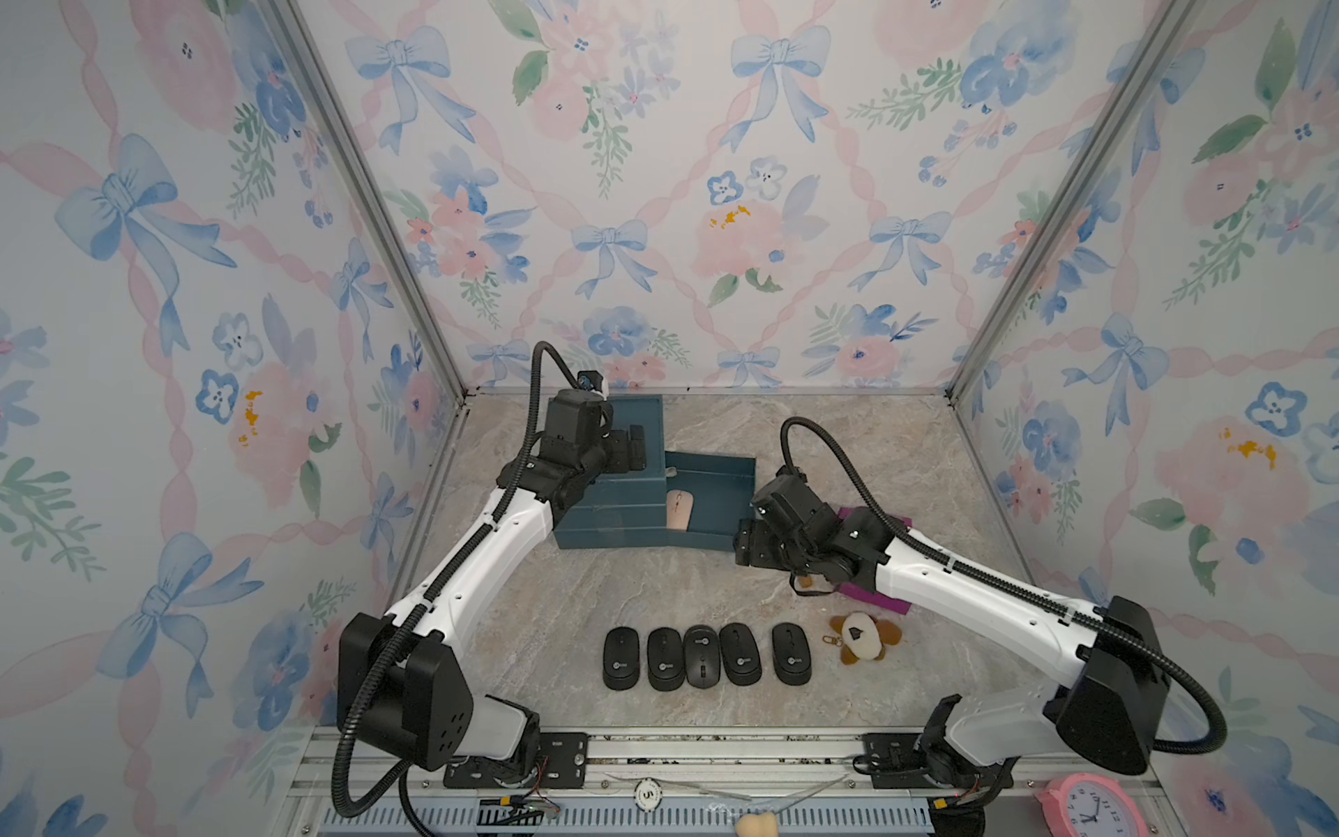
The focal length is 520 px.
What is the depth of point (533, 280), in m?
1.047
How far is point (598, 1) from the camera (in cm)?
72.6
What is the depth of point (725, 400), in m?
1.222
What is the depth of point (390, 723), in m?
0.429
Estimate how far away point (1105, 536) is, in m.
0.837
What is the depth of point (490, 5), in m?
0.720
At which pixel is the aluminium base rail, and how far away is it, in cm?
(519, 785), 72.6 cm
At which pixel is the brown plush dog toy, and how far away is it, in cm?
(860, 636), 84.7 cm
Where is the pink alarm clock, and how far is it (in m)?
(1078, 803), 0.707 m
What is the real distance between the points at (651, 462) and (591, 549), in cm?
26.0
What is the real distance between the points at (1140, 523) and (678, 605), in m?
0.716
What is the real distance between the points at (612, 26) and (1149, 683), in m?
0.988
